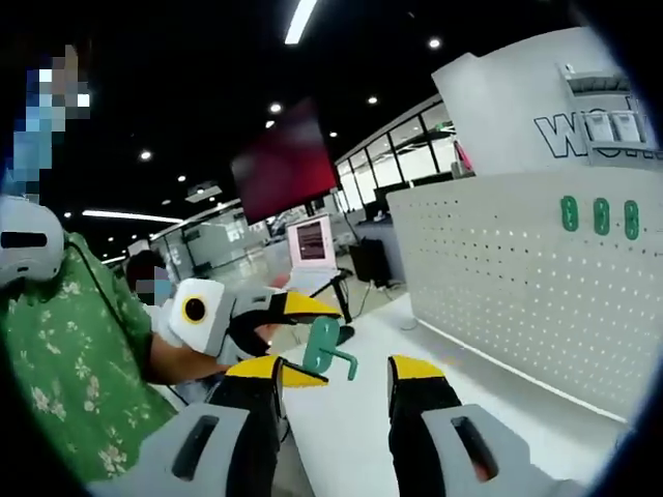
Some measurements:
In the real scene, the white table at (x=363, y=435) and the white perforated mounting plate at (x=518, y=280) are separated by 37.5 cm, point to point.
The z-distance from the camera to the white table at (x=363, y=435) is 29.5 cm.
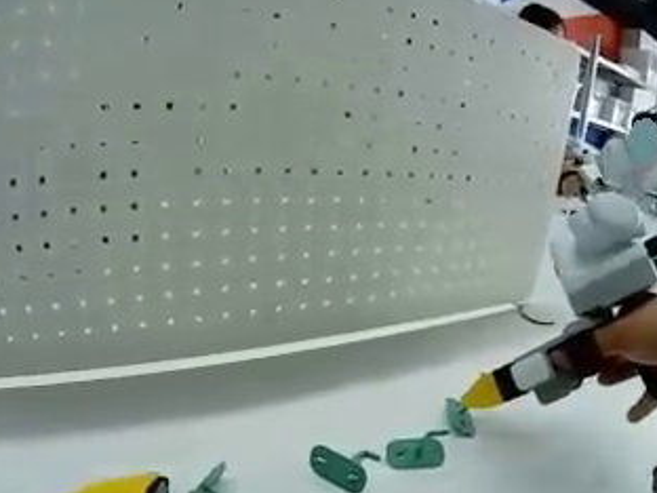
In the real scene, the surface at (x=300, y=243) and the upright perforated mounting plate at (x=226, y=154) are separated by 10.6 cm, point to point.
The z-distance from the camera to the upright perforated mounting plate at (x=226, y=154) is 34.9 cm.
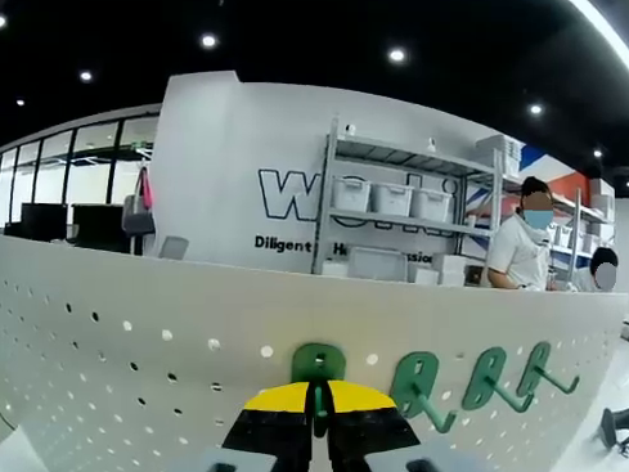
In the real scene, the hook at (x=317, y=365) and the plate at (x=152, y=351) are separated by 8.7 cm, point to point.
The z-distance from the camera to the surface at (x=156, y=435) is 11.8 cm.
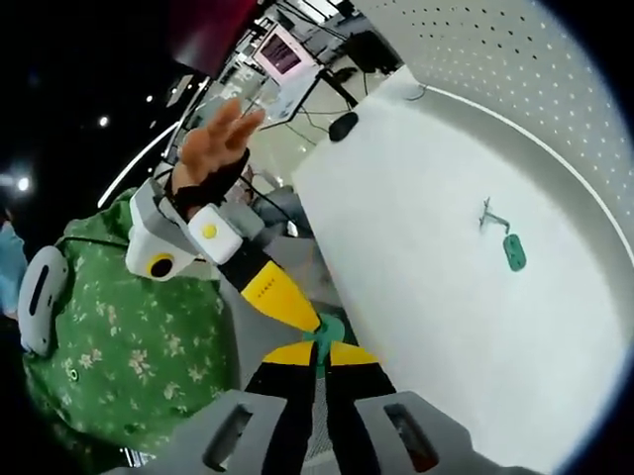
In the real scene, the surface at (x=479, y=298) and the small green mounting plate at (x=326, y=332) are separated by 19.9 cm, point to point.
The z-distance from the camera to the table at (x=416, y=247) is 27.5 cm.
